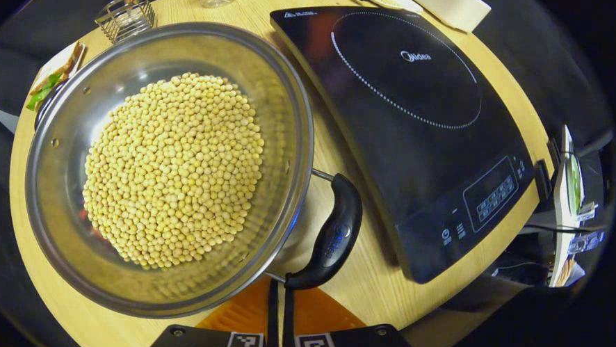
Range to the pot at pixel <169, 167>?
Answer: 0.157 m
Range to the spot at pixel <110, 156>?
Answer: 0.145 m
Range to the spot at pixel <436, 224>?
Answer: 0.146 m
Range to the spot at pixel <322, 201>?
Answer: 0.184 m
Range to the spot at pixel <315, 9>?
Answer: 0.203 m
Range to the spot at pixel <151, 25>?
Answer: 0.208 m
